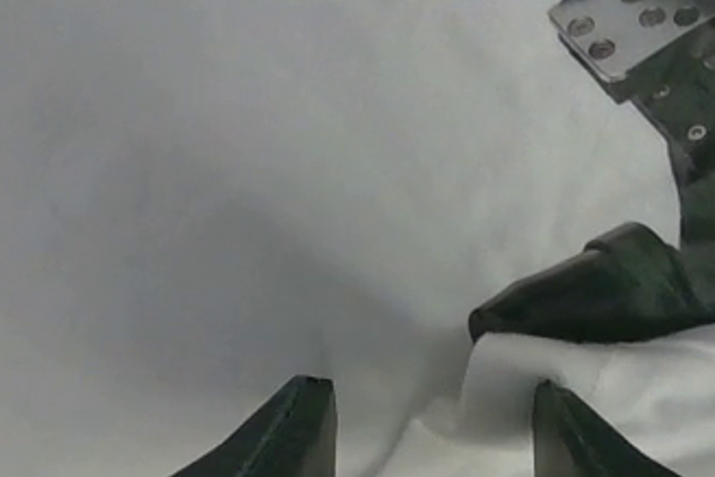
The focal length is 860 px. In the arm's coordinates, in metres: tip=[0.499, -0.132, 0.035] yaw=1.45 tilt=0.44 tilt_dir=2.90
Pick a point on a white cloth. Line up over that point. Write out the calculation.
White cloth: at (171, 101)
Spot straight below the gripper: (428, 355)
Offset right in the picture ~ -0.040 m
Offset up in the picture ~ 0.050 m
Picture right, in the arm's axes = (cos(yaw), sin(yaw)) = (cos(1.45), sin(1.45)) = (0.121, 0.993)
Picture up, in the arm's axes = (-sin(yaw), cos(yaw)) = (-0.993, 0.121)
Move = offset right * picture right + offset up * picture up = -0.040 * (0.121, 0.993) + 0.050 * (-0.993, 0.121) = (-0.054, -0.034) m
New position = tip + move = (0.499, -0.132) + (-0.054, -0.034) = (0.445, -0.166) m
Length of the move = sqrt((-0.054)**2 + (-0.034)**2) = 0.064 m
Lined up to begin with (within 0.02 m)? 0.064 >= 0.02, so no
